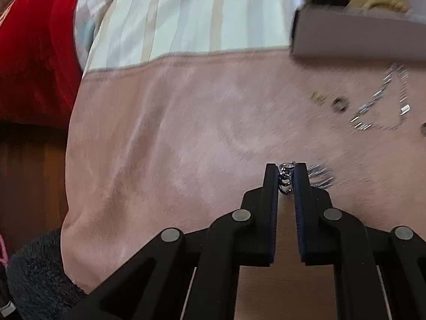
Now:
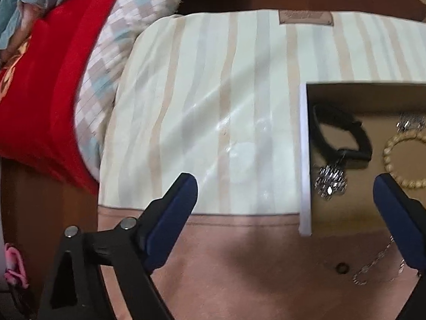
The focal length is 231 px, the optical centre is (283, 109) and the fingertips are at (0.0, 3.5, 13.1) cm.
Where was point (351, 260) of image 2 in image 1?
[348, 96]
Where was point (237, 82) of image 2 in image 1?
out of view
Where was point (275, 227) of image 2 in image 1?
[265, 59]
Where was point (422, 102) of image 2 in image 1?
out of view
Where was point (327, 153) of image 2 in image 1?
out of view
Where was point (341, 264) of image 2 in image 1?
[338, 100]
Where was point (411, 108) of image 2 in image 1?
out of view
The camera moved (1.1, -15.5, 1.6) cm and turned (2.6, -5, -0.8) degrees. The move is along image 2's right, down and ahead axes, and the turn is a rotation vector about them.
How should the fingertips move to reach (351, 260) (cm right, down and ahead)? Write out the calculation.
Same point in image 1: (348, 96)
Lens distortion: too large to triangulate
Depth by eye ≈ 19.1 cm
Right of the camera ≈ 6.9 cm
Down from the camera ≈ 15.4 cm
From the fingertips = (right, down, depth) - fingertips = (6.9, 15.4, 19.1) - (0.0, 3.5, 13.1) = (6.9, 11.9, 6.0) cm
Would the fingertips close on that exact spot? no
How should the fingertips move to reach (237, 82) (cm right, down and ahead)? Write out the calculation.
Same point in image 1: out of view, so can't triangulate
Depth by eye ≈ 26.1 cm
Right of the camera = (x - centre x) * depth / focal length = (237 - 283) * 26.1 / 231 = -5.2 cm
Down from the camera = (y - centre y) * depth / focal length = (82 - 109) * 26.1 / 231 = -3.1 cm
From the fingertips = (right, down, depth) - fingertips = (-5.2, -3.1, 26.1) - (0.0, 3.5, 13.1) = (-5.2, -6.6, 13.0) cm
Would the fingertips close on that exact spot? no
